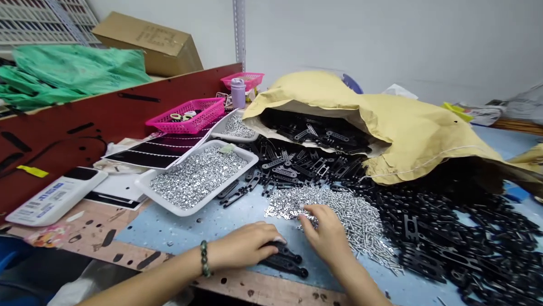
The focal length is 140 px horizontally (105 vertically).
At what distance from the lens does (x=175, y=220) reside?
310mm

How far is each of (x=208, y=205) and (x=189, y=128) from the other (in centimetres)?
31.4

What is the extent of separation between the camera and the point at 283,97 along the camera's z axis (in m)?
0.45

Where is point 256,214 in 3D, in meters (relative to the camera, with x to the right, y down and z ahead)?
(-0.035, 0.193, 0.337)

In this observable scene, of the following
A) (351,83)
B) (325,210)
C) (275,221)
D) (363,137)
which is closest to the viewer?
(325,210)

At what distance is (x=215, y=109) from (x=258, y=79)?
1.679 feet

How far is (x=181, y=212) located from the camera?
27.3 centimetres

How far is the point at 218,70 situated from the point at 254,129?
60.5 cm

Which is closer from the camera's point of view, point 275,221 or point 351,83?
point 275,221

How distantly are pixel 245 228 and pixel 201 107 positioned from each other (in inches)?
25.47

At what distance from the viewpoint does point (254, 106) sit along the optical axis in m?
0.43

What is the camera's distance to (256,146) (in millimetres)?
467

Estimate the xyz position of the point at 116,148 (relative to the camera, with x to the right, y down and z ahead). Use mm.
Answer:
(-422, -16, 390)

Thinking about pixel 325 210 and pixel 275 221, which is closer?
pixel 325 210

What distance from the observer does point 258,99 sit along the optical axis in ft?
1.44

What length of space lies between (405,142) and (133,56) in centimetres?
121.7

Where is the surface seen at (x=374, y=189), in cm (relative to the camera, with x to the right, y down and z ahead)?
(28.2, 13.2, 39.3)

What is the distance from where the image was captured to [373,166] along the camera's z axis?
0.43 metres

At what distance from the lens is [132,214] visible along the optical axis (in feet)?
1.02

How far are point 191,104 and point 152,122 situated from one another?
0.20 m

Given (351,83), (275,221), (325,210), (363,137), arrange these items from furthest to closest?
1. (351,83)
2. (363,137)
3. (275,221)
4. (325,210)

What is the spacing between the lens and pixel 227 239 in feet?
0.75
